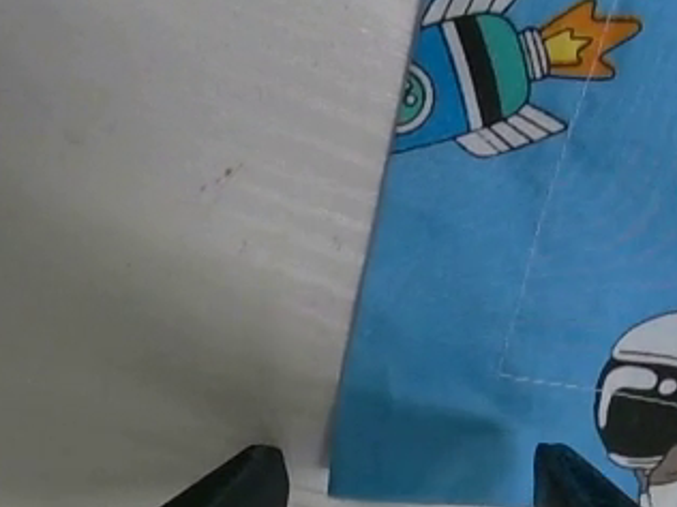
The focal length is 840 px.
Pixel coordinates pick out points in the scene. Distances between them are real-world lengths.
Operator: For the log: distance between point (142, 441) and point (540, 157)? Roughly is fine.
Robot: Roughly 3 in.
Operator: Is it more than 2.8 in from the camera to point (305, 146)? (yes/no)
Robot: Yes.
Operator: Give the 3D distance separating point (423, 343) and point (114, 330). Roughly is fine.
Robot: 2 in
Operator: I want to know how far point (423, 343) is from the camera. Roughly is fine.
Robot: I'd say 6 in.
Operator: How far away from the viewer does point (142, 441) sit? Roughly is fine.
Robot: The depth is 6 in.
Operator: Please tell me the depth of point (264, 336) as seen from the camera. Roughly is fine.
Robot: Looks like 6 in.
